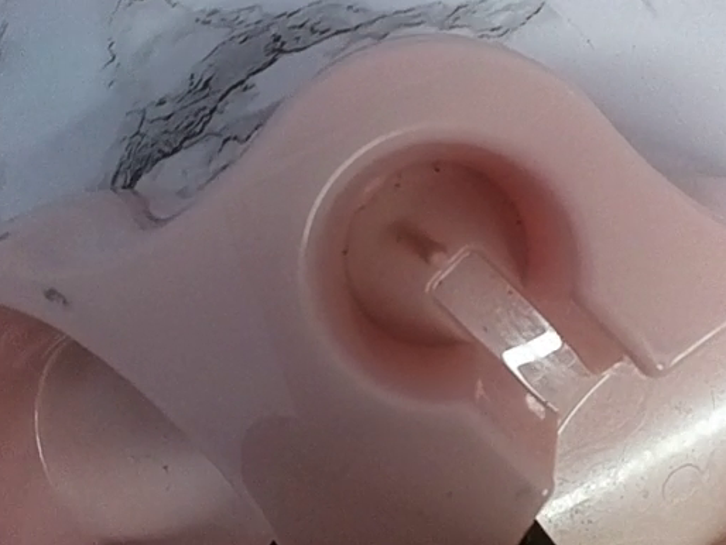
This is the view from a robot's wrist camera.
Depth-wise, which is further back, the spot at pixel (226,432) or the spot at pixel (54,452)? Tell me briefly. My answer is the spot at pixel (54,452).
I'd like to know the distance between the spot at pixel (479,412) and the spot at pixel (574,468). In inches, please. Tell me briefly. roughly 2.3in
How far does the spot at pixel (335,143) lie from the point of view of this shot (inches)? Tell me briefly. Looks like 2.3in.
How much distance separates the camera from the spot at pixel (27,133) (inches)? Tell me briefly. Estimated at 4.7in.
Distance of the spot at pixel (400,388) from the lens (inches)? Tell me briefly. 2.5in.
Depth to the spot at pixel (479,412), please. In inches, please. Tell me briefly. Close to 2.5in.
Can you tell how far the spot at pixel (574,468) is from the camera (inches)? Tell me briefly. Estimated at 4.0in.
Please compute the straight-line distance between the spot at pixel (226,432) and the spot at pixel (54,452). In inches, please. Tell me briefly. approx 4.2in
